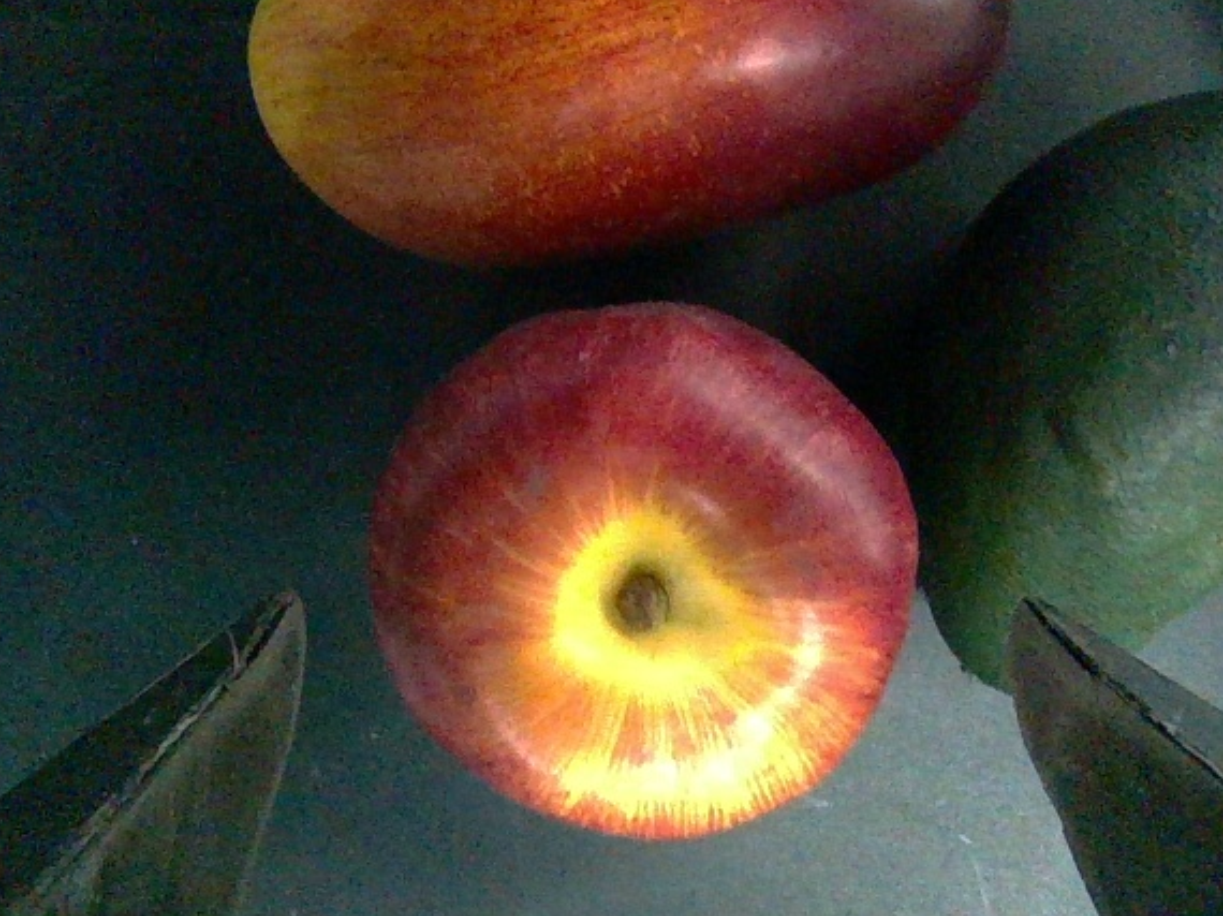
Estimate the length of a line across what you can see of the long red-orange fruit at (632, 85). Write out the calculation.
Real size ≈ 11.1 cm
Edges: (252, 85), (983, 85)
Apparent size = 983 - 252 = 731 px
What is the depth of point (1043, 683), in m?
0.093
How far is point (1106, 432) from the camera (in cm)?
11.2
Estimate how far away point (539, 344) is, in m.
0.104
